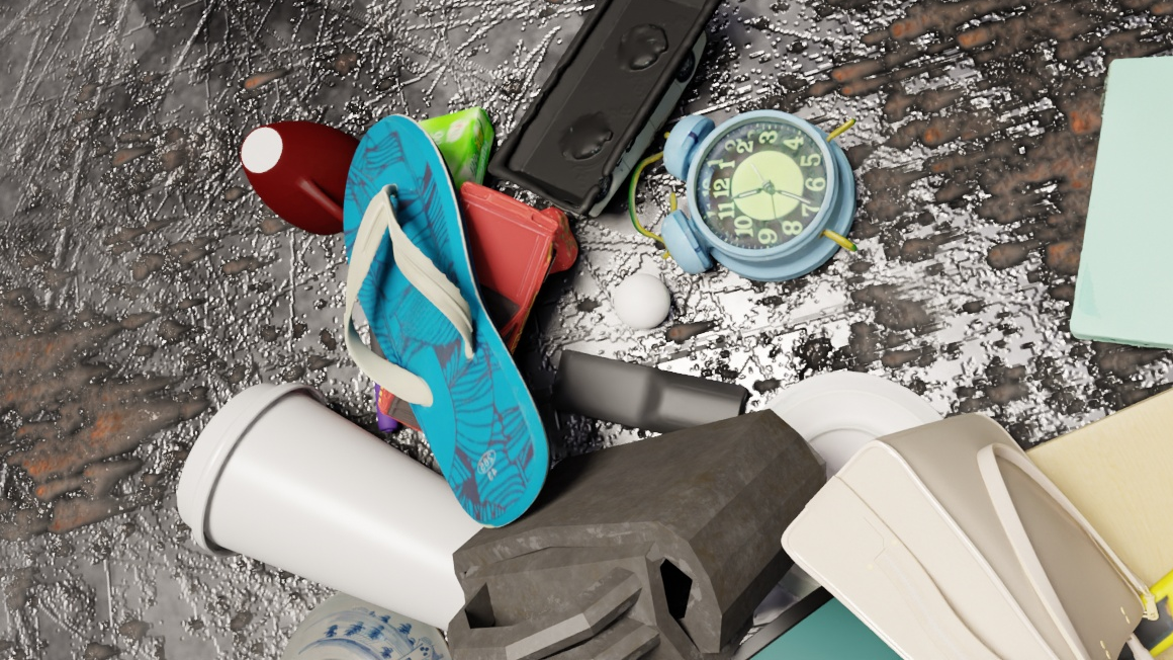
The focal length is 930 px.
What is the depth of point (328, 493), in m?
0.584
